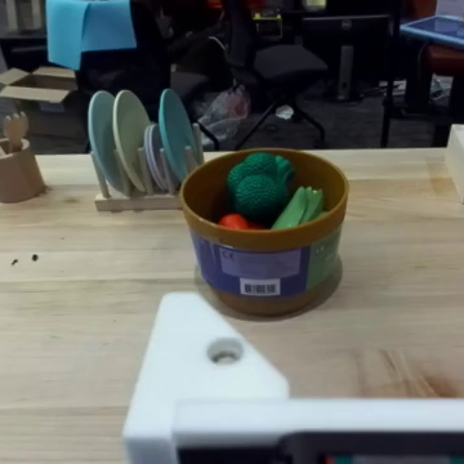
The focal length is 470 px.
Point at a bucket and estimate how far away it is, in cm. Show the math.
Location: (267, 263)
Edge pixels: (190, 232), (340, 232)
Apparent span = 340 - 190 = 150 px
Physical span ≈ 12.0 cm
Depth = focal length * physical span / apparent span = 470 * 12.0 / 150 = 37.6 cm
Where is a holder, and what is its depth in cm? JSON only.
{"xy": [141, 201], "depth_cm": 54.1}
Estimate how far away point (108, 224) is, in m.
0.521
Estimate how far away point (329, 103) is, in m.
3.246
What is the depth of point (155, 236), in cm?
50.3
